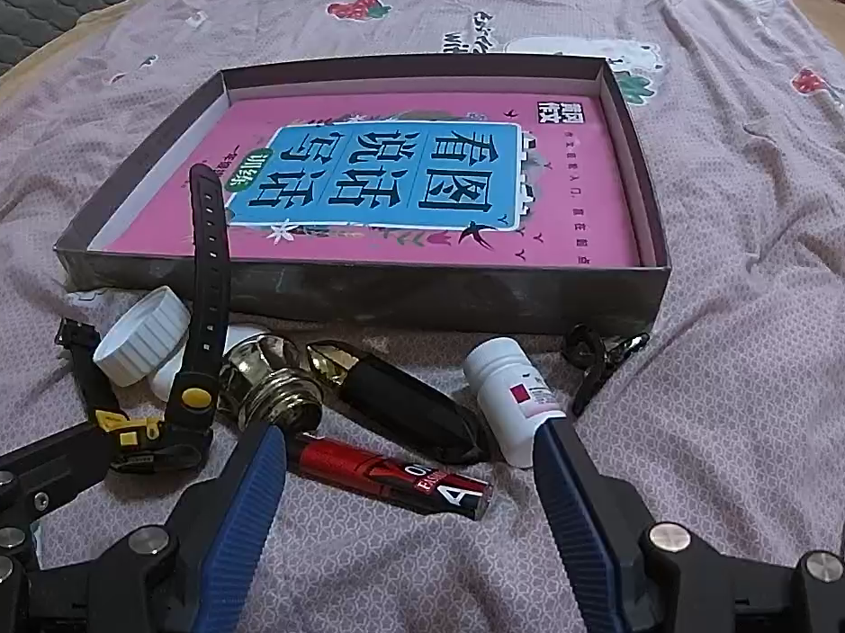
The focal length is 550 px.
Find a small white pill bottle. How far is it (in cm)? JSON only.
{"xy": [508, 393], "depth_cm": 19.5}
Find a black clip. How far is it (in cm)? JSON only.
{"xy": [603, 352], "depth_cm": 20.8}
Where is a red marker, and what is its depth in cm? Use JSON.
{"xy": [391, 473], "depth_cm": 18.5}
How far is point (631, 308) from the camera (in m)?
0.214
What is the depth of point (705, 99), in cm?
37.5
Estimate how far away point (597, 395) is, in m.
0.205
